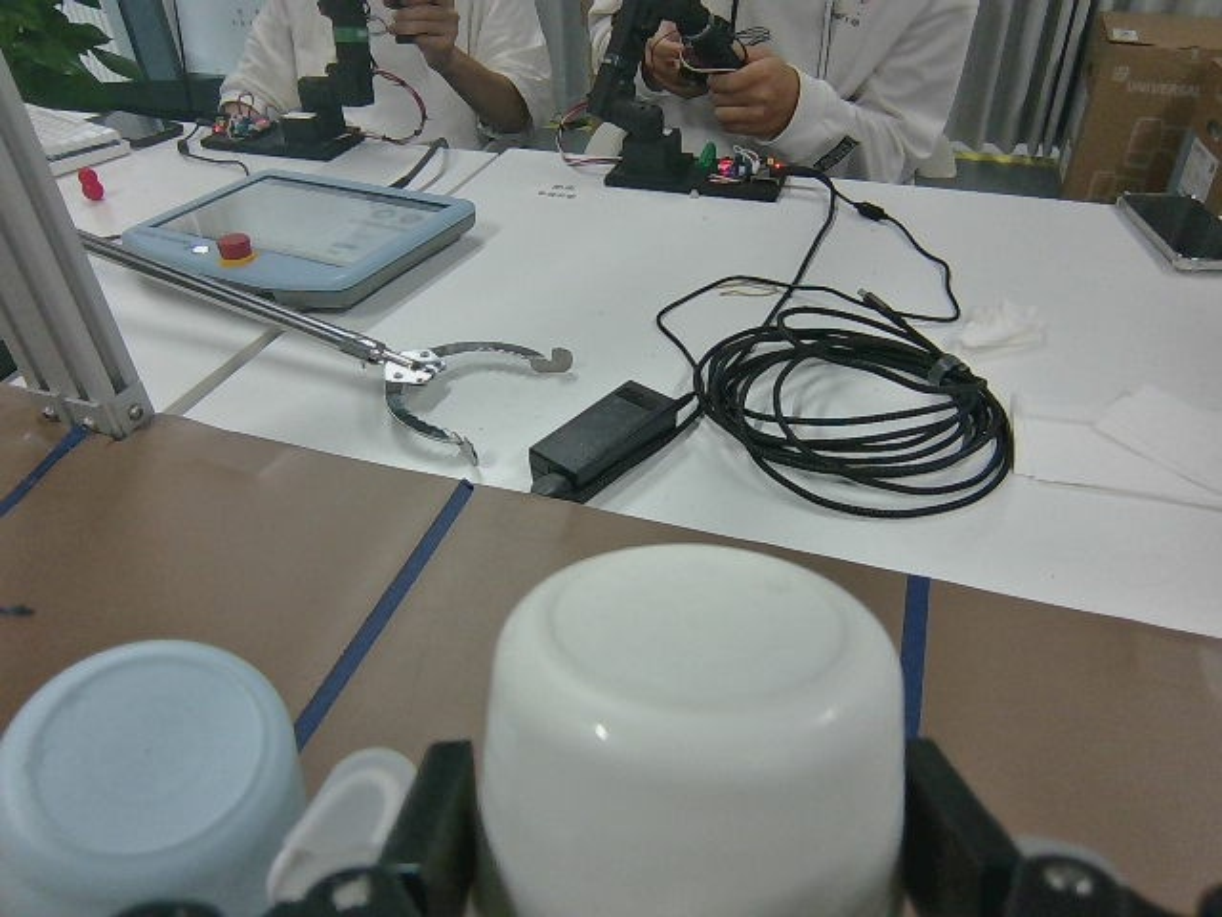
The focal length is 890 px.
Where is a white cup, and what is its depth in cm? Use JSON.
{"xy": [694, 744], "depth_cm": 10.3}
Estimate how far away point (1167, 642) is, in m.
0.388
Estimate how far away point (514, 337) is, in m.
0.758
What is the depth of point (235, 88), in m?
1.562
